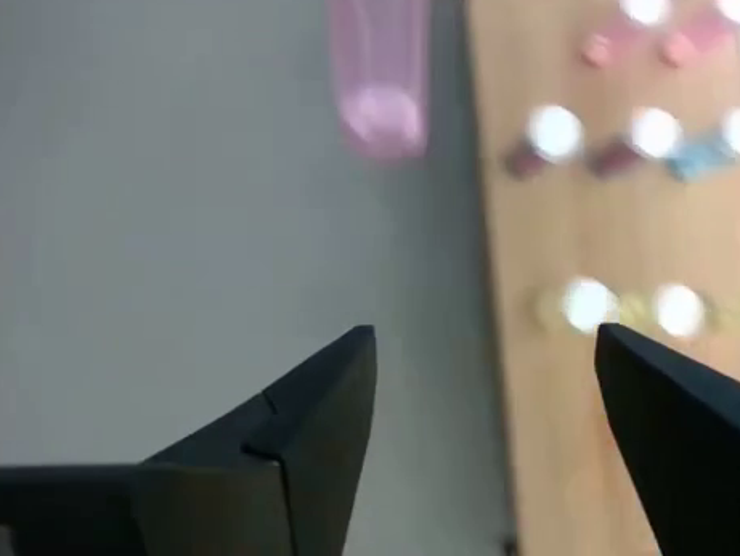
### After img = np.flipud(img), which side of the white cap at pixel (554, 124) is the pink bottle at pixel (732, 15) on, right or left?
Right

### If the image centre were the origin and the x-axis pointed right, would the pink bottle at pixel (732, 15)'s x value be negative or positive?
Positive

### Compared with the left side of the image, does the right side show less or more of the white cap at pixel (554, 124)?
More

